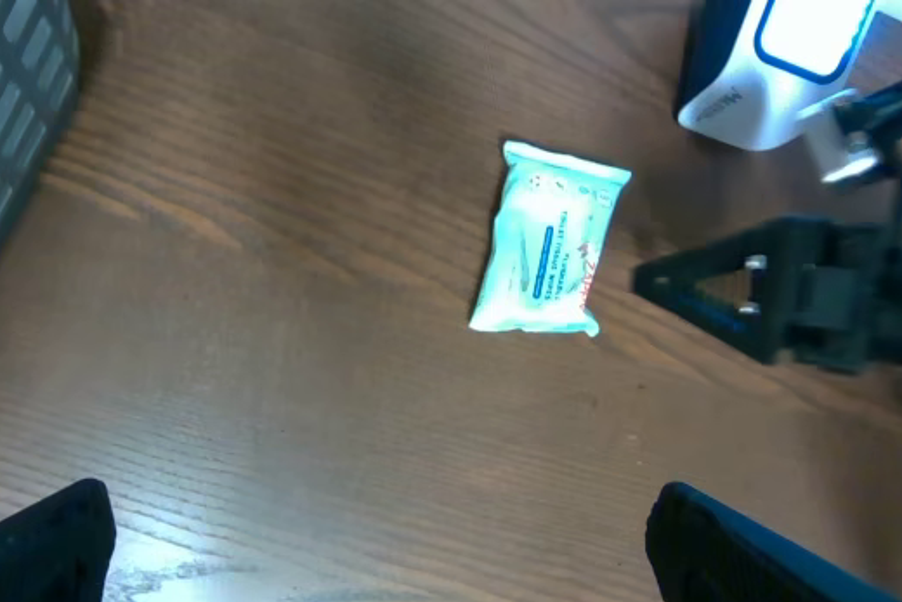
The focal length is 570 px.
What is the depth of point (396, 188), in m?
0.376
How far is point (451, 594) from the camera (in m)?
0.363
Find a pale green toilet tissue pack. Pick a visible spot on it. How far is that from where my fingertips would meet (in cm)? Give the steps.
Where the fingertips would meet: at (370, 513), depth ≈ 9.5 cm
Pale green toilet tissue pack: at (564, 189), depth ≈ 36.6 cm
Forward = object depth − fingertip depth = 36.6 − 9.5 = 27.1 cm
Right of the fingertips ≈ 12.3 cm
Down from the fingertips ≈ -11.4 cm
Total distance = √(forward² + right² + down²) = √(27.1² + 12.3² + (-11.4)²) = 31.9 cm
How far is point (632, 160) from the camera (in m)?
0.419
